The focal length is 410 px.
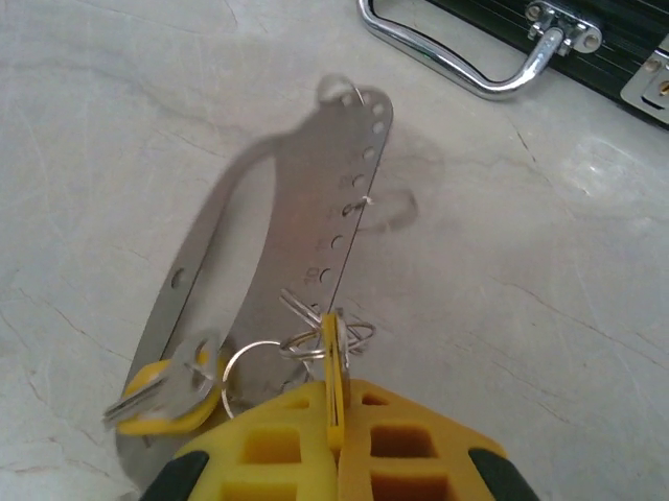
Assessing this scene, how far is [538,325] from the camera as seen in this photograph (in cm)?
15.1

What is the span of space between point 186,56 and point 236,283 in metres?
0.132

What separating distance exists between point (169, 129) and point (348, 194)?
9.0 centimetres

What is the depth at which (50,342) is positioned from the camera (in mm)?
147

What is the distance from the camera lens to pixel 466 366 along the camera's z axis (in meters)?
0.145

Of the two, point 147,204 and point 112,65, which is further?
point 112,65

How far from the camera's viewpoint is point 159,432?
0.122 meters

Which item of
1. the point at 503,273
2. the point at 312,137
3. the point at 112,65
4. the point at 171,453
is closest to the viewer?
the point at 171,453

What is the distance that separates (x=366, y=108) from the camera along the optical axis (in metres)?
0.197

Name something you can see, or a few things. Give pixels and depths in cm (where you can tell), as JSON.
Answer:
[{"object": "keyring", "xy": [302, 309]}, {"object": "keys", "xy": [167, 388], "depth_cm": 12.4}, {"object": "chrome handle", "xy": [460, 65], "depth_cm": 19.7}]

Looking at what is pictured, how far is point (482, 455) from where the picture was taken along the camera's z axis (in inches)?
2.39

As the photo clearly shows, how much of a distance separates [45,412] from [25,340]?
0.028 meters

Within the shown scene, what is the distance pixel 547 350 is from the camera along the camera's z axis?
5.79 inches

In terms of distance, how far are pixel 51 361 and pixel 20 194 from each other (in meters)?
0.078

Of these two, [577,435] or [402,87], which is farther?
[402,87]

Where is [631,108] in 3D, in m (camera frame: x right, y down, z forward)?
(0.142, -0.068, 0.190)

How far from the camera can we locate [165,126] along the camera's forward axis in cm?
19.1

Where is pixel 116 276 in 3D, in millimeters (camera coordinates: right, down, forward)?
(-83, 9, 159)
